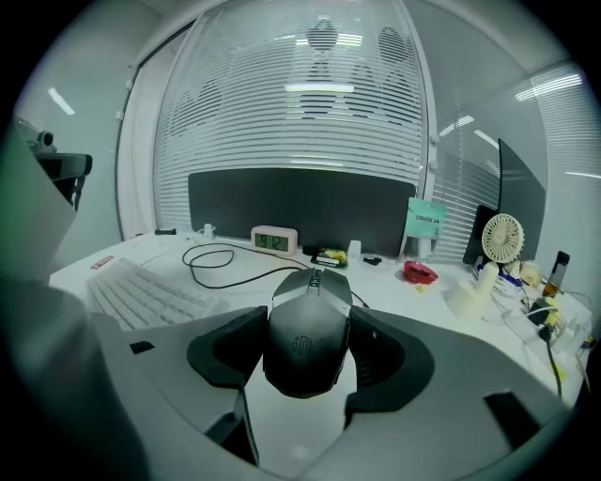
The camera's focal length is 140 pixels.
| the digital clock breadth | 8 cm. |
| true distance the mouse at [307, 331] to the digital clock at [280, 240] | 34 cm. |
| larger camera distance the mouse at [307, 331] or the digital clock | The digital clock. |
